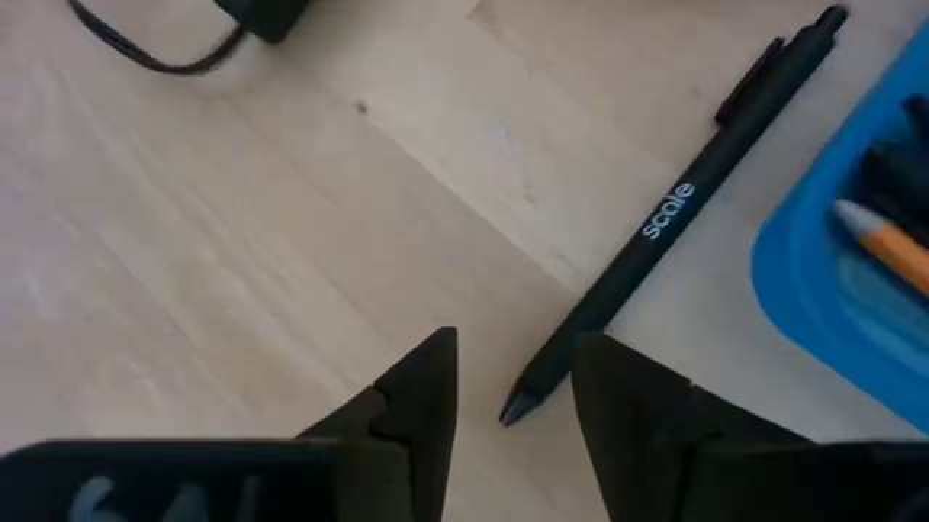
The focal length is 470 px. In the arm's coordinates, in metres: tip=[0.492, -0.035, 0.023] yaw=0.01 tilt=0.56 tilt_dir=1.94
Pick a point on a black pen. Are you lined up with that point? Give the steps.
Black pen: pixel (682, 218)
Spot straight below the gripper: (523, 341)
Error right in the image ~ 0.044 m
Error up in the image ~ 0.034 m
Image right, in the arm's axes = (cos(yaw), sin(yaw)) = (cos(0.01), sin(0.01)) = (1.000, 0.010)
Image up, in the arm's axes = (-sin(yaw), cos(yaw)) = (-0.010, 1.000)
Move = error right * image right + error up * image up = 0.044 * (1.000, 0.010) + 0.034 * (-0.010, 1.000) = (0.044, 0.034) m
Goal = tip + move = (0.492, -0.035) + (0.044, 0.034) = (0.536, -0.001) m
Length of the move = sqrt(0.044**2 + 0.034**2) = 0.056 m
Lined up (within 0.02 m)? 0.056 >= 0.02, so no
